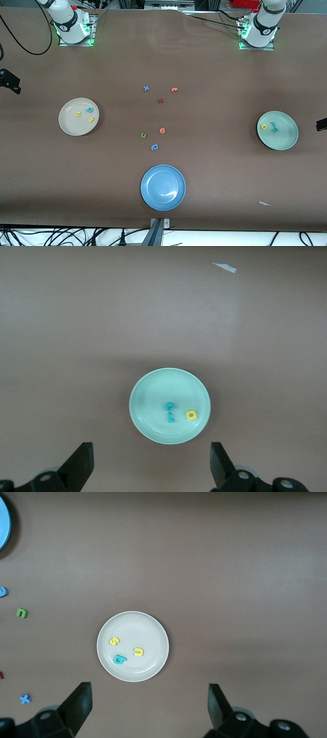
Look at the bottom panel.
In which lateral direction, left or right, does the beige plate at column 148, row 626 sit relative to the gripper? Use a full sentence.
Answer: To center on the beige plate at column 148, row 626, the arm must translate left.
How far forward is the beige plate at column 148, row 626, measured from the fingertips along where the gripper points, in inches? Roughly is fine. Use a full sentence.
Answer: The fingertips would come level with the beige plate at column 148, row 626 after a forward move of 15 inches.
